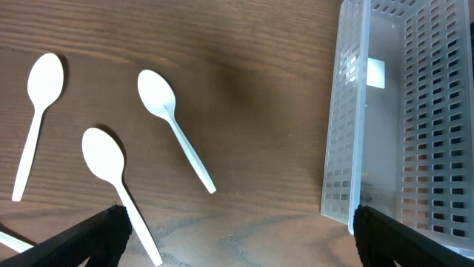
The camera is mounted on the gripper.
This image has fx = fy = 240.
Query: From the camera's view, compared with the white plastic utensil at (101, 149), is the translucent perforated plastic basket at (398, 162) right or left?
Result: right
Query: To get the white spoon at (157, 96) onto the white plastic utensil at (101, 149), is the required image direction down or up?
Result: down
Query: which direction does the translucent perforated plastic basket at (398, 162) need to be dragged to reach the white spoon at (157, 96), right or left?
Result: left
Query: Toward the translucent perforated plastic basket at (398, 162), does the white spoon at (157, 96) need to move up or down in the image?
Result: down
